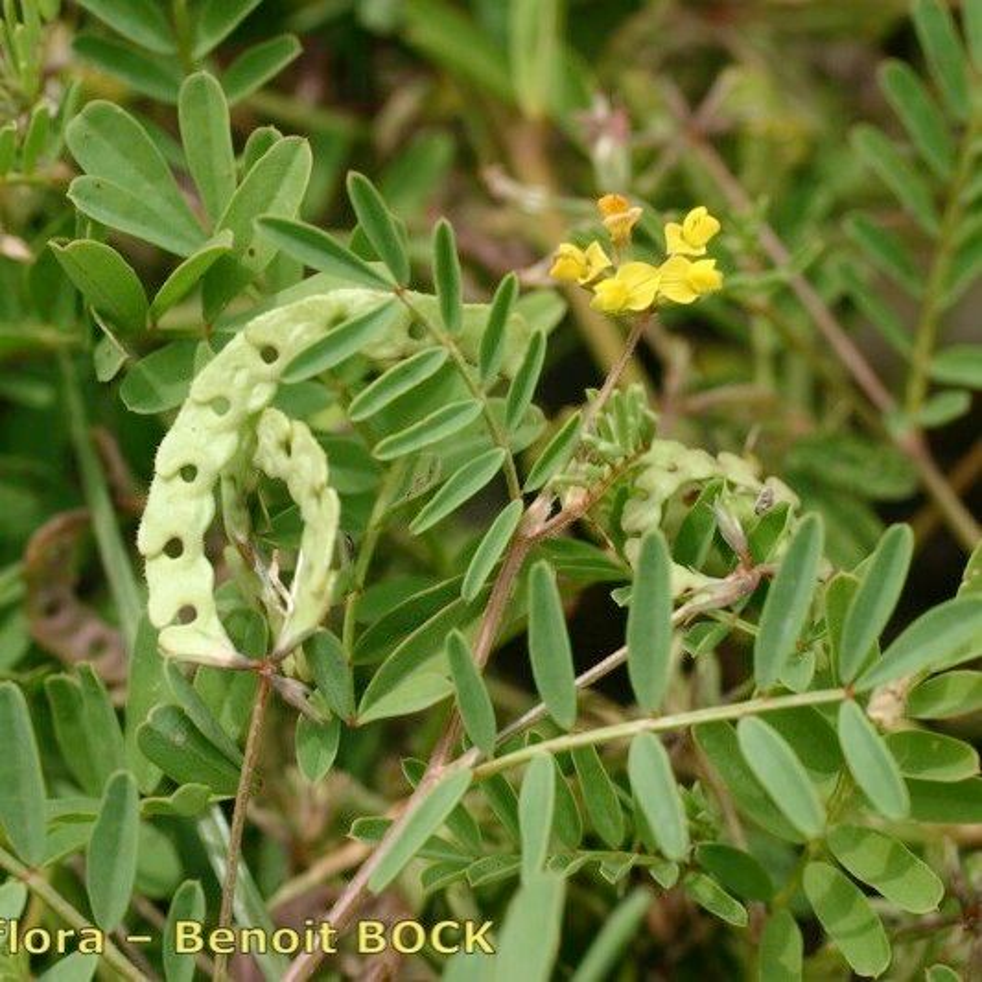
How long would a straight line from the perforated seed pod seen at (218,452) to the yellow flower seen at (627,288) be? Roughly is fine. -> around 3 cm
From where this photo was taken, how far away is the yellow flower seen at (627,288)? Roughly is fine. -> around 16 cm
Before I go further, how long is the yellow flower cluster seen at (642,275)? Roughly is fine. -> around 1 cm
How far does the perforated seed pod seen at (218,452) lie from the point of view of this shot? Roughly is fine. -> around 15 cm
